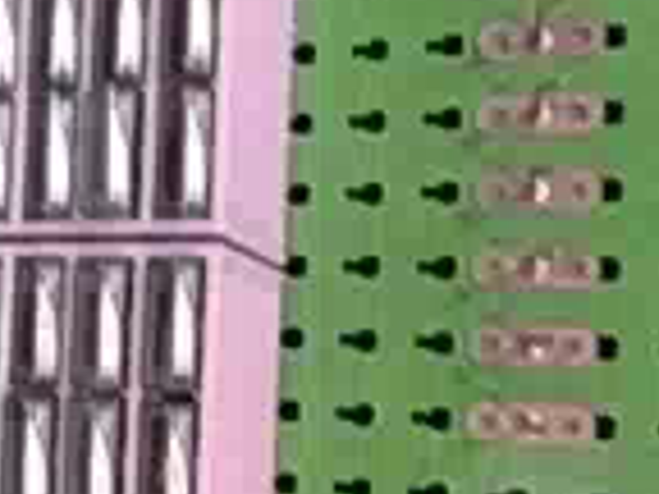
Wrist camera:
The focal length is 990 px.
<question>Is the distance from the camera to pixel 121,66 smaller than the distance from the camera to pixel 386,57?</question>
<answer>Yep.</answer>
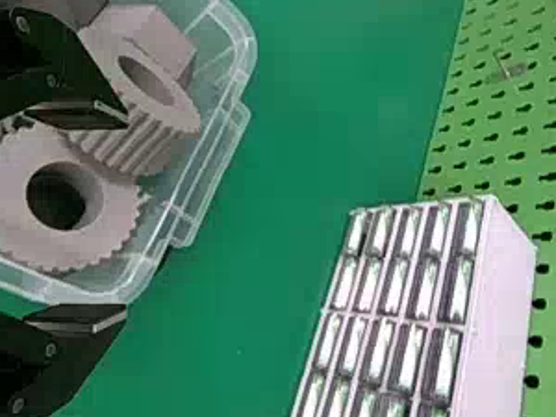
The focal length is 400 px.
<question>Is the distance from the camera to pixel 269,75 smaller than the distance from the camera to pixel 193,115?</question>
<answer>Nope.</answer>
